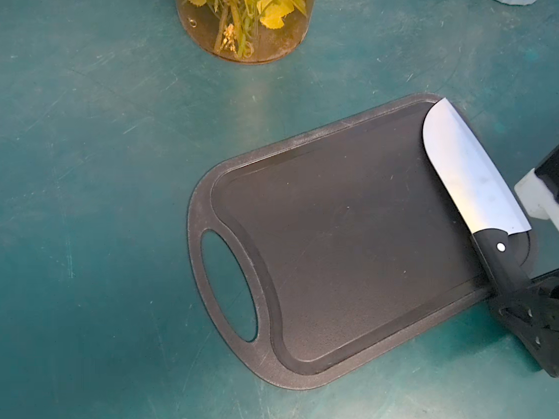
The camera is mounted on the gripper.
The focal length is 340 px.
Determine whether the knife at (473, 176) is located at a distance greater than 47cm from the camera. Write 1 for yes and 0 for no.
0
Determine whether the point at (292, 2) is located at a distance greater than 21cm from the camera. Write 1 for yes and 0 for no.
1
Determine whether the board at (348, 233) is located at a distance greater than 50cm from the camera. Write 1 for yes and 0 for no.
0
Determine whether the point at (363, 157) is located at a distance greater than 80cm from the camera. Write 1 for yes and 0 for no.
0
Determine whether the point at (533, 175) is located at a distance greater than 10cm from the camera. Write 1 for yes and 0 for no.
1
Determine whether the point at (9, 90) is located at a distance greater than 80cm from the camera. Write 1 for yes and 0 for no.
0
